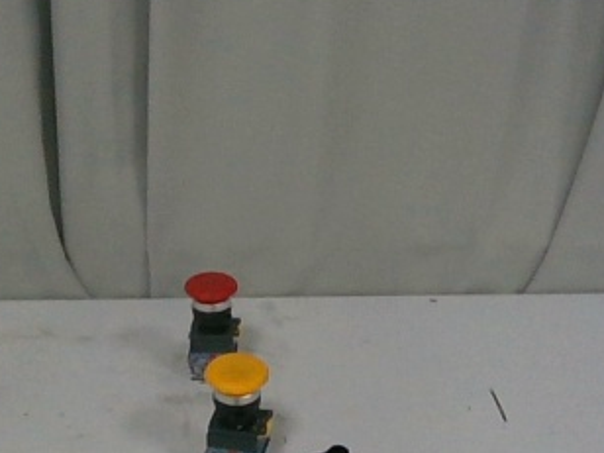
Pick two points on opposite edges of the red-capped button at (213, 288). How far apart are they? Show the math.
Actual size ≈ 3.6 cm
Endpoints: (185, 288), (236, 288)
Size in pixels = 236 - 185 = 51 px
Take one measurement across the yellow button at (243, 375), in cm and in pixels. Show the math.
Actual size ≈ 3.7 cm
Endpoints: (204, 375), (267, 375)
Size in pixels = 267 - 204 = 63 px
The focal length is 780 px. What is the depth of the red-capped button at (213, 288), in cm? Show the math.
Depth = focal length × actual size / size in pixels = 780 × 3.6 / 51 = 55.1 cm
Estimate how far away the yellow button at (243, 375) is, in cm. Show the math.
Depth = focal length × actual size / size in pixels = 780 × 3.7 / 63 = 45.8 cm
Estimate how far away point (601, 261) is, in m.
0.664
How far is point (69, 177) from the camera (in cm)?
61.4
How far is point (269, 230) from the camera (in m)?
0.647
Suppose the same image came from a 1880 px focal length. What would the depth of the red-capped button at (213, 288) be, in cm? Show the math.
Depth = focal length × actual size / size in pixels = 1880 × 3.6 / 51 = 132.7 cm
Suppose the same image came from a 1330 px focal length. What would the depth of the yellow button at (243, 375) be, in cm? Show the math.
Depth = focal length × actual size / size in pixels = 1330 × 3.7 / 63 = 78.1 cm
